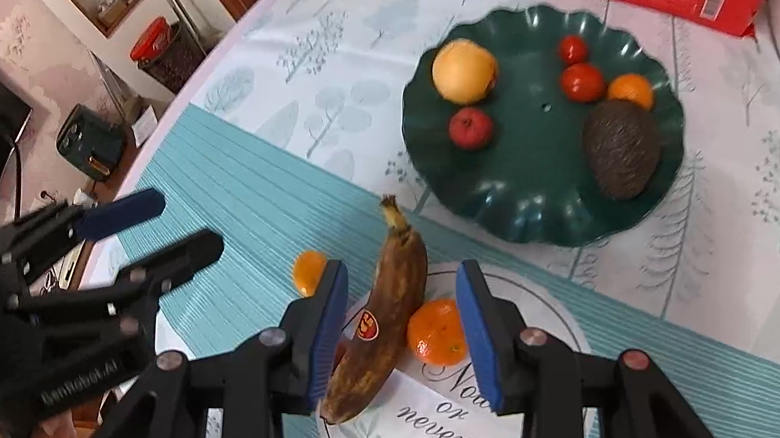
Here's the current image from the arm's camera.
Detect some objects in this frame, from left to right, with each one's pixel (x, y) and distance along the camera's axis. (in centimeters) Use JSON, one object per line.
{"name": "yellow orange fruit", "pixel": [308, 267], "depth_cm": 25.6}
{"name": "brown banana", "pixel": [378, 342], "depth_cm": 21.0}
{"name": "yellow orange fruit", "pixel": [435, 334], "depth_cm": 19.8}
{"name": "yellow orange fruit", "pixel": [464, 72], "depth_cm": 27.2}
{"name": "dark green scalloped plate", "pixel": [534, 182], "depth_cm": 25.7}
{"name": "red cherry tomato", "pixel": [573, 49], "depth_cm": 28.0}
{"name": "red cherry tomato", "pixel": [580, 82], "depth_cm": 25.6}
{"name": "dark avocado", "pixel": [621, 144], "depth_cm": 19.9}
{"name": "yellow orange fruit", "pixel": [635, 88], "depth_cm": 22.9}

